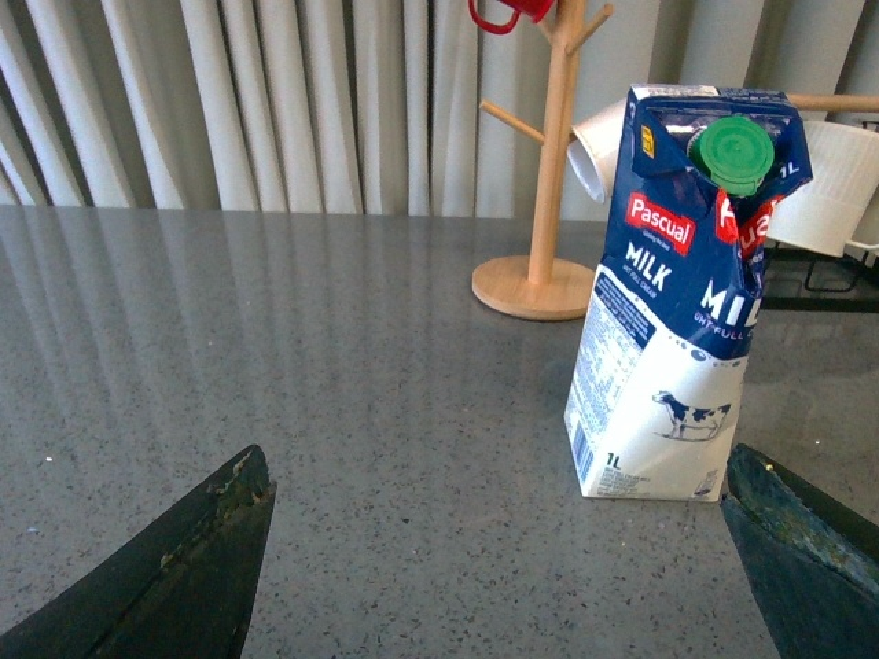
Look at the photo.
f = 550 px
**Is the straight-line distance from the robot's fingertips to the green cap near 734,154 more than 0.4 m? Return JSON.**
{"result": false}

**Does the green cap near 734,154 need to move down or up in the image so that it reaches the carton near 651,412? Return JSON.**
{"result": "down"}

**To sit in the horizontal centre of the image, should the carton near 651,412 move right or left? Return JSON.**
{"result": "left"}

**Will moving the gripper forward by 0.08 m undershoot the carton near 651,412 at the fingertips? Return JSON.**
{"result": true}

